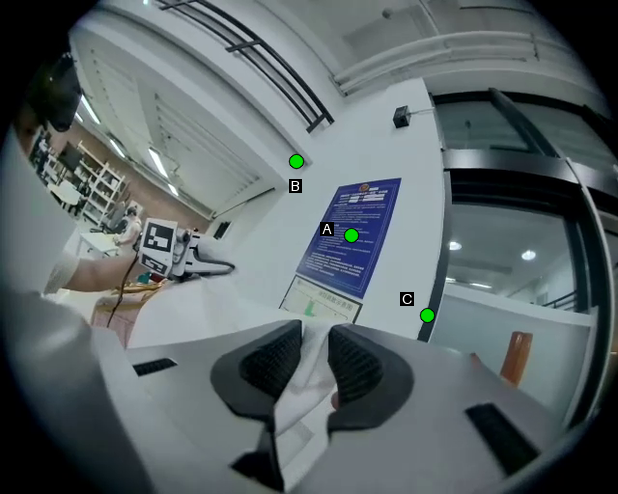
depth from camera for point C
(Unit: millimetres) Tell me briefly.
Roughly 259 mm.
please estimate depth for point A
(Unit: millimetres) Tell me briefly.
Close to 483 mm.
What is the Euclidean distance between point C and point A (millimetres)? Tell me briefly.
319 mm
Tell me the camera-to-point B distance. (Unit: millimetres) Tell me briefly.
Looks like 1180 mm.
